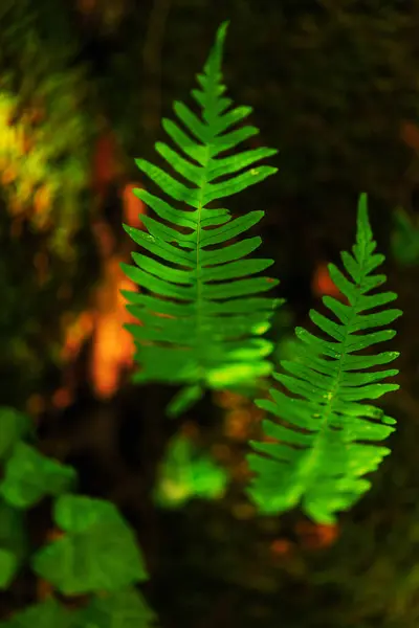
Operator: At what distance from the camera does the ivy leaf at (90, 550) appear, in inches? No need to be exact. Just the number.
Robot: 18
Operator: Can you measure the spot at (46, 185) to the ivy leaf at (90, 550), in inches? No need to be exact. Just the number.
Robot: 7
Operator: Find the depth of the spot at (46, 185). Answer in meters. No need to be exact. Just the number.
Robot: 0.48
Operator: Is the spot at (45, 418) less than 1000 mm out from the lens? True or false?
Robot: true
